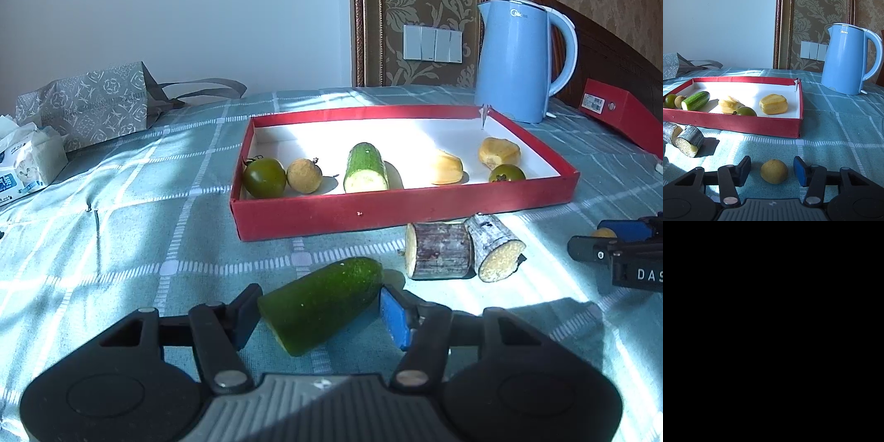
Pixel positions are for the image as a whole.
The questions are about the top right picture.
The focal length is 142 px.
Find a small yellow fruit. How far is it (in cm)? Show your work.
Location: (774, 171)
Endpoints: (760, 171), (788, 171)
Span in pixels = 788 - 760 = 28 px
Real span ≈ 3.0 cm
Depth = focal length * real span / span in pixels = 142 * 3.0 / 28 = 15.2 cm
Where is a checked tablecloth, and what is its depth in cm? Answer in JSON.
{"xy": [858, 151], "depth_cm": 19.2}
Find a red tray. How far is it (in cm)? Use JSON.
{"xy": [754, 125], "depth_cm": 20.3}
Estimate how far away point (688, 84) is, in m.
0.352
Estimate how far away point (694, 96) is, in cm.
24.9
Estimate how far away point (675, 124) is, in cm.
17.4
